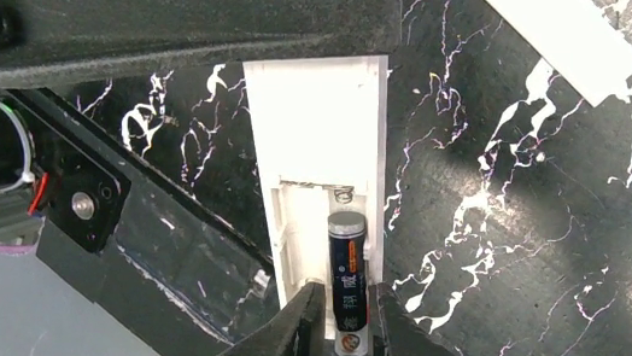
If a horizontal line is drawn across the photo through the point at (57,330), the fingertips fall above it.
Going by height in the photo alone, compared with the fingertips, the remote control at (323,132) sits higher.
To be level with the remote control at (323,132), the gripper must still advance 0.9 cm.
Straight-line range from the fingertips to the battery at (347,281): 1.3 cm.
